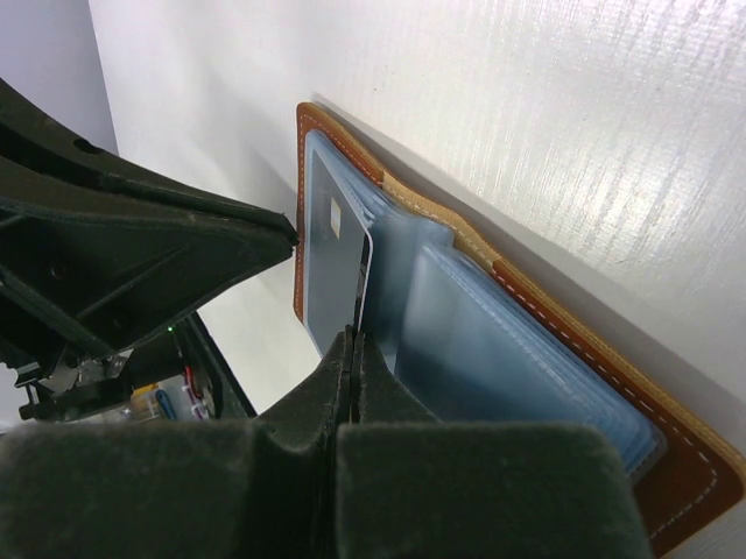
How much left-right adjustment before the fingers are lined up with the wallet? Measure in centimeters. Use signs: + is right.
2.7
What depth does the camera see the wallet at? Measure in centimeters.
10.4
